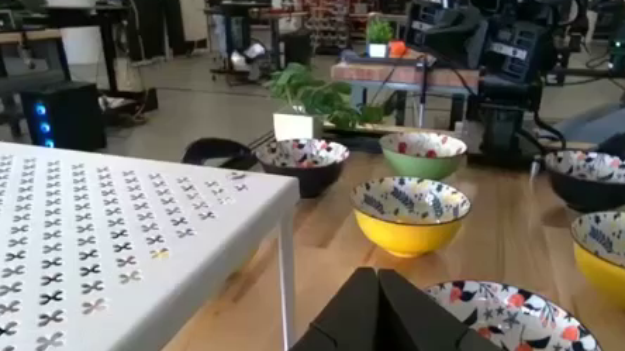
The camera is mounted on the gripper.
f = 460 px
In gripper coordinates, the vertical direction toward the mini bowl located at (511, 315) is down.
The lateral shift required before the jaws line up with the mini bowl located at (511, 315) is 10.7cm right.
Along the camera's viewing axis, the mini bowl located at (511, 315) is 31.4cm out.
